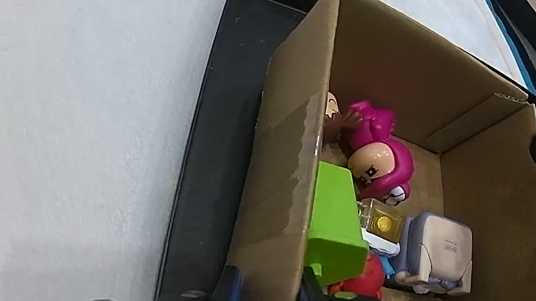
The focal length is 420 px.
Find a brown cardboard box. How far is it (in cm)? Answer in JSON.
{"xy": [466, 123], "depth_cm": 23.8}
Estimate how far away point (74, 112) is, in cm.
20.2
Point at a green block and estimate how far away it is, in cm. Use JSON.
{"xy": [335, 244], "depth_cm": 16.4}
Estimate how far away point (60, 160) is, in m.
0.191
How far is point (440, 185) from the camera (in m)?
0.263
